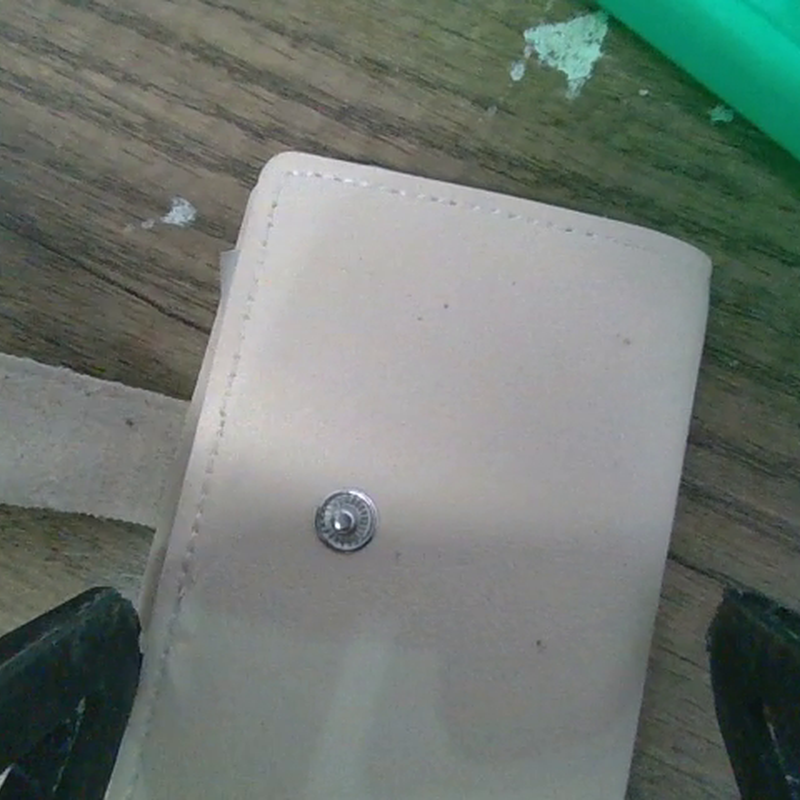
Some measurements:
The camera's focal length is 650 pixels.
**Question:** Should the gripper be moved down or up in the picture so that it moves away from the card holder at (435, 500)?
A. down B. up
**Answer:** A

**Question:** Hey, can you tell whether the metal snap stud is left or right of the gripper in this picture?
A. right B. left
**Answer:** B

**Question:** Toward the metal snap stud at (345, 520), how far does the card holder at (435, 500) need to go in each camera direction: left/right, up/down, forward/back? In centimetres, please.
**Answer:** 1.3 cm left, then 0.3 cm down, then 0.1 cm back

